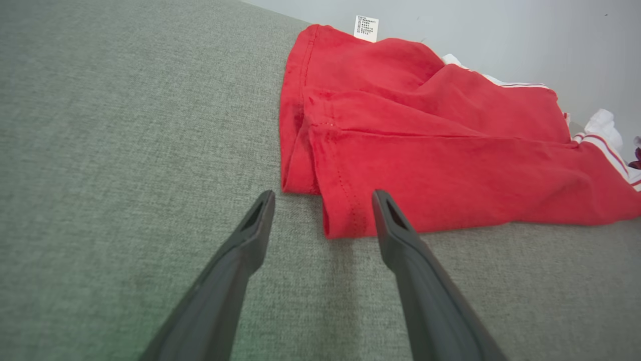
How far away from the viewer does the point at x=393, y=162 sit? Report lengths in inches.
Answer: ~5.6 in.
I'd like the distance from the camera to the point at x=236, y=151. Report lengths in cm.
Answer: ~12.8 cm.
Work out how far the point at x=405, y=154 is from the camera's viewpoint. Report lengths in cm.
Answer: ~14.6 cm.
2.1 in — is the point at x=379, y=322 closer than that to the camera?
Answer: No.
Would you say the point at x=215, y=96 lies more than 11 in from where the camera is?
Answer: No.
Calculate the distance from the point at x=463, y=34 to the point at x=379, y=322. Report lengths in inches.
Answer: ~24.9 in.
